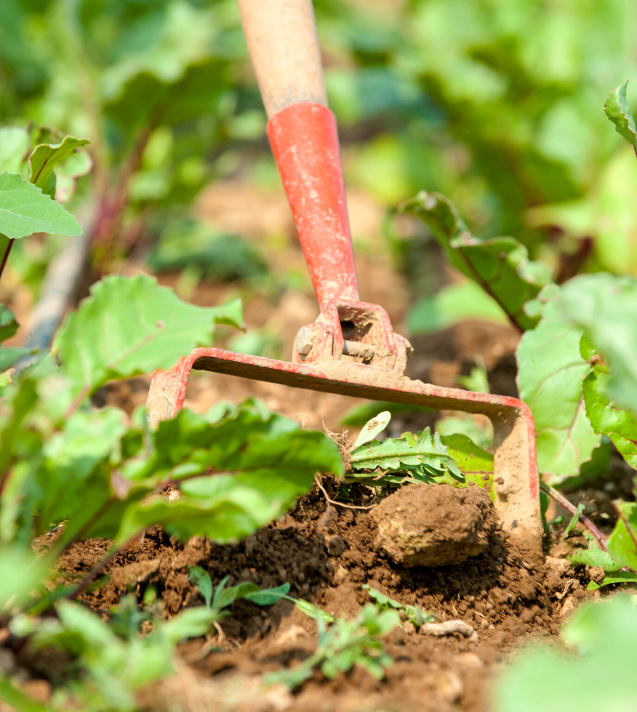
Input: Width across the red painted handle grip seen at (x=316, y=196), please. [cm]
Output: 2.8 cm
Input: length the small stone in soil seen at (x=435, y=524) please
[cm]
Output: 4.8 cm
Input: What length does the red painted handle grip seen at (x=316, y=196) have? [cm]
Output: 9.6 cm
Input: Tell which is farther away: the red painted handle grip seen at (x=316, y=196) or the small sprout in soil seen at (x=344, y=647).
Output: the red painted handle grip
